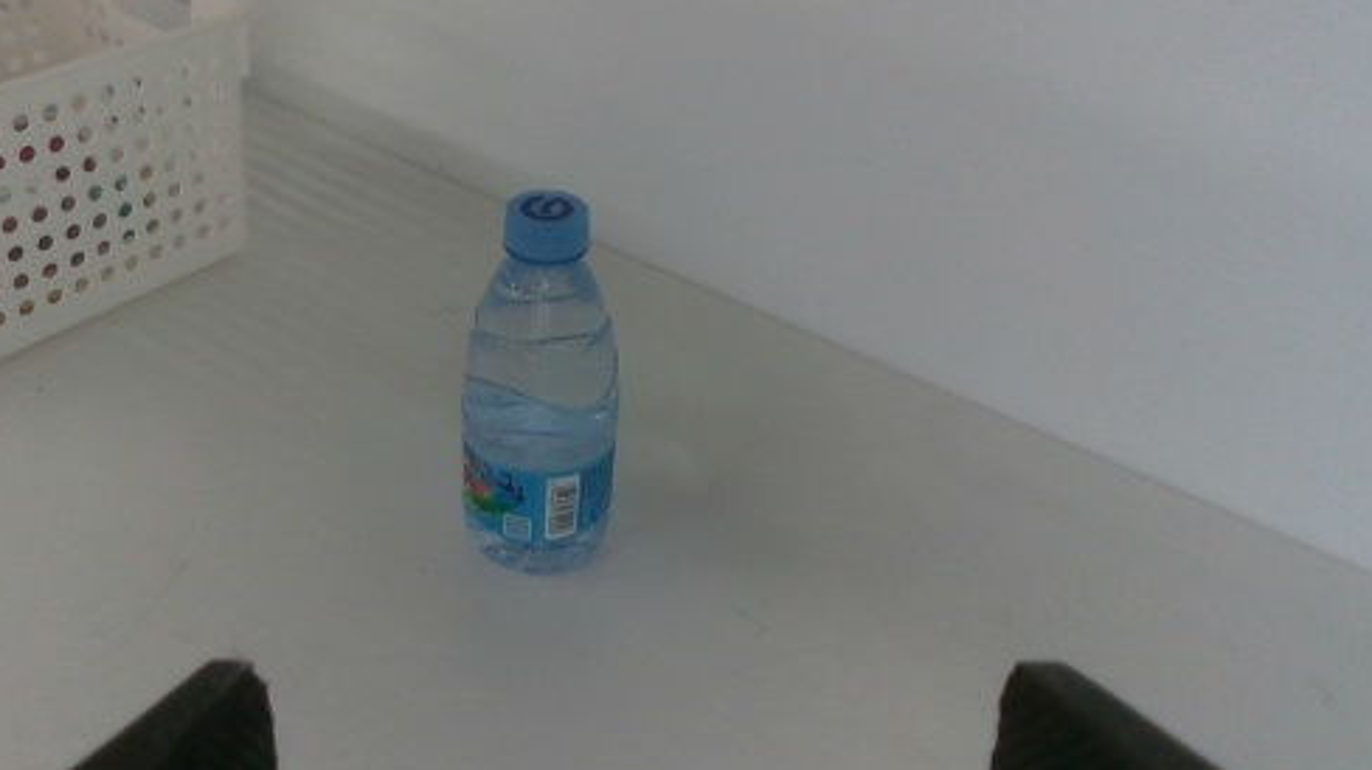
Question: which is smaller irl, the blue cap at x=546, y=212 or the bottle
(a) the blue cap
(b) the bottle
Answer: (a)

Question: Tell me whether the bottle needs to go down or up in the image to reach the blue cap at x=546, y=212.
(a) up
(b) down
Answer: (a)

